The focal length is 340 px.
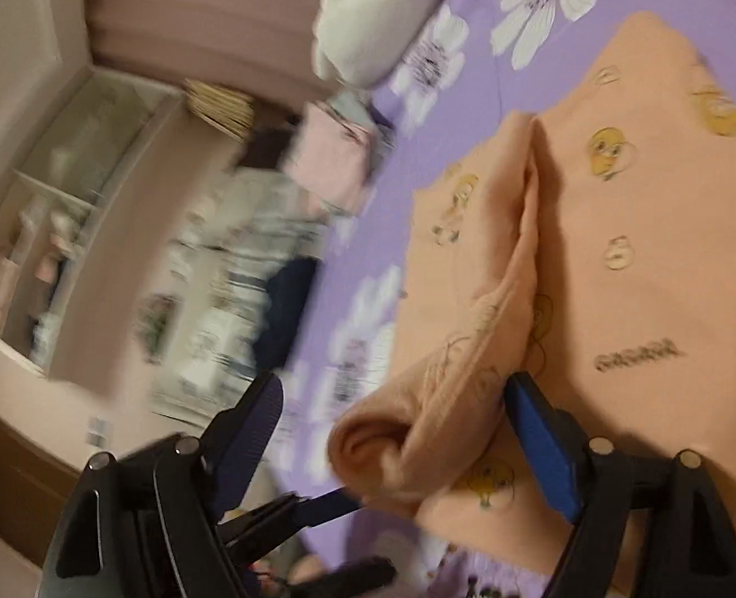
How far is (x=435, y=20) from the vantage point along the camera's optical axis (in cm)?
40.9

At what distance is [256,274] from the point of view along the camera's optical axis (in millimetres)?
1112

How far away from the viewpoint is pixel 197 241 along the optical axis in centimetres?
153.2

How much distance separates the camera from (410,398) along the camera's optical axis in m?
0.11

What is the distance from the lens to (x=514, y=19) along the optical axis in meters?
0.26

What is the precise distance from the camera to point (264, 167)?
1.51 meters

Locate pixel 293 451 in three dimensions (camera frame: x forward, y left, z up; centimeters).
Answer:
(53.2, 13.0, -25.7)

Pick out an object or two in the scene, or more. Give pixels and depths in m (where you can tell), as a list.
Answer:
- garment (618,256): 0.104 m
- shelf (67,212)

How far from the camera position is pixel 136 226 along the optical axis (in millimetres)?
1517

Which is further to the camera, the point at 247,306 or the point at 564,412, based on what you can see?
the point at 247,306

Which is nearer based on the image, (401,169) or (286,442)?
(401,169)

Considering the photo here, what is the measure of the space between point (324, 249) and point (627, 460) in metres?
0.96

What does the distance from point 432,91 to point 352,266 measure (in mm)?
322

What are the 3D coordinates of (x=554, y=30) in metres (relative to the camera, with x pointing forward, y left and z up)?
(0.183, -0.147, 0.219)

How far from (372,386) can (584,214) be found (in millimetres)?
237

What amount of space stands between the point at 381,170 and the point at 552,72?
18.54 inches

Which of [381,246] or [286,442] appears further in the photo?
[286,442]

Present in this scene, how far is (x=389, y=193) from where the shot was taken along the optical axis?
0.50 meters
